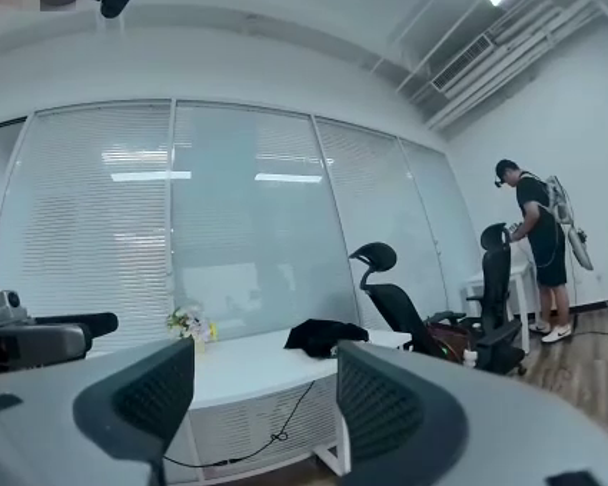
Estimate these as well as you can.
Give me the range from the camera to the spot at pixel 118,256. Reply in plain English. Approximately 32.6 inches.
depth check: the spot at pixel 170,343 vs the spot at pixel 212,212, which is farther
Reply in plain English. The spot at pixel 212,212 is the more distant one.
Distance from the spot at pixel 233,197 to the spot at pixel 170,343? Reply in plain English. About 48.2 inches apart.
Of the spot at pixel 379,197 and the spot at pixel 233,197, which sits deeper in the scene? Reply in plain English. Farther: the spot at pixel 379,197
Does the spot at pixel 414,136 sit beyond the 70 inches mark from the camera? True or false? True.
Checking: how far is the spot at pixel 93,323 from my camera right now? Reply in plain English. The spot at pixel 93,323 sits about 6.5 inches away.
